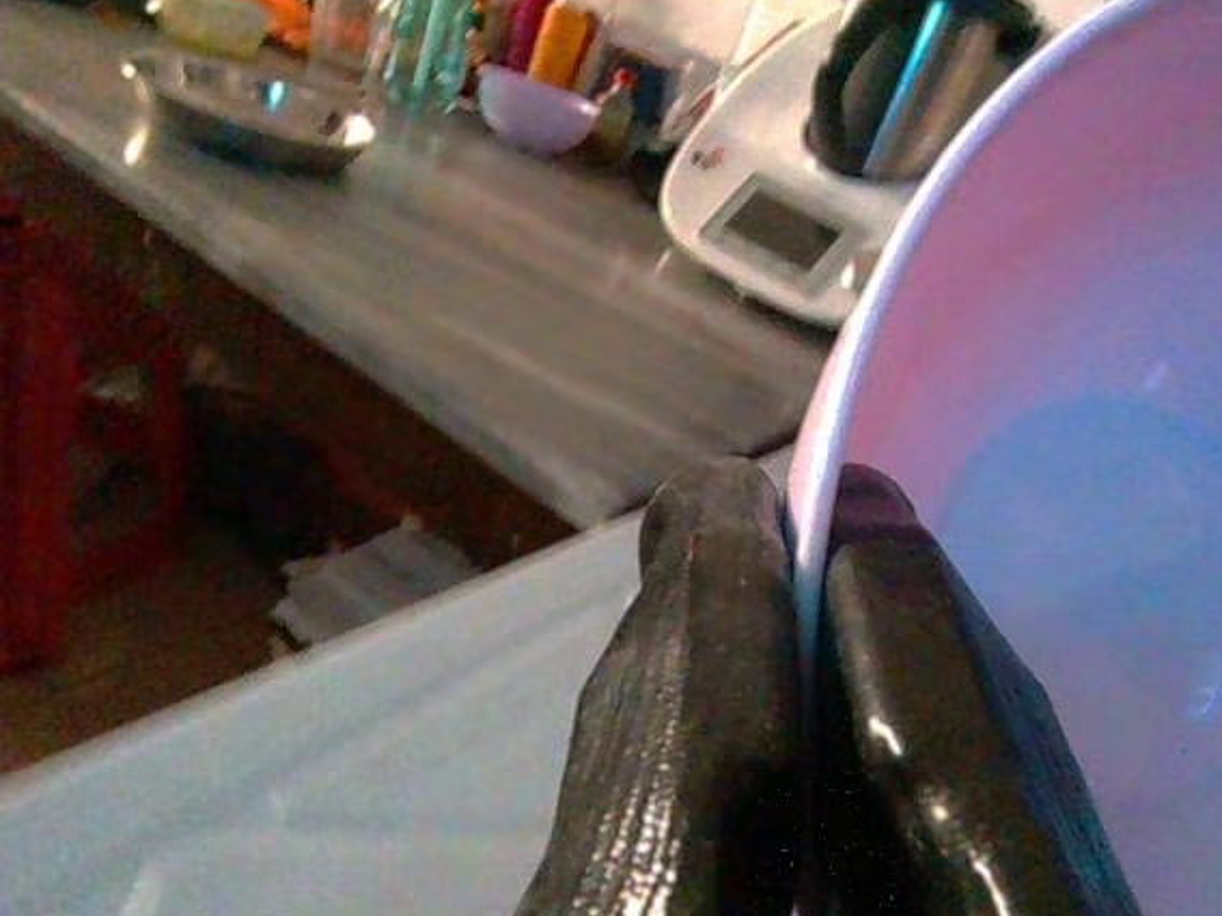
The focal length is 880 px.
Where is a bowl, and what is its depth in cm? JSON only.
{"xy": [539, 117], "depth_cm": 92.8}
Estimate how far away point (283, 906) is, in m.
0.16
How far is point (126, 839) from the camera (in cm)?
16.3
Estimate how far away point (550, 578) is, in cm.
29.4
